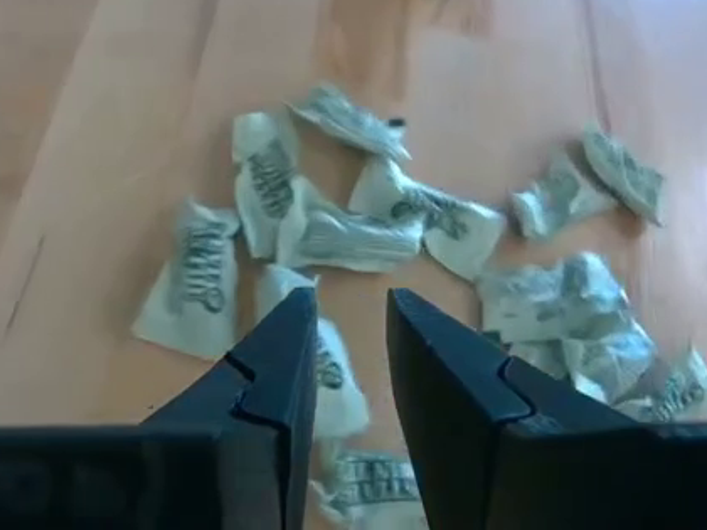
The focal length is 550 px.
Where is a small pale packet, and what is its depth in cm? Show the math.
Location: (186, 320)
Endpoints: (177, 349), (235, 215)
Apparent span = √((235 − 177)² + (349 − 215)²) = 146 px
True span ≈ 4.8 cm
Depth = focal length × true span ÷ apparent span = 550 × 4.8 ÷ 146 = 18.1 cm
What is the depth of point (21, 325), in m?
0.168
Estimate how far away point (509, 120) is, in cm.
24.5
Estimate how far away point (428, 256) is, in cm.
20.9
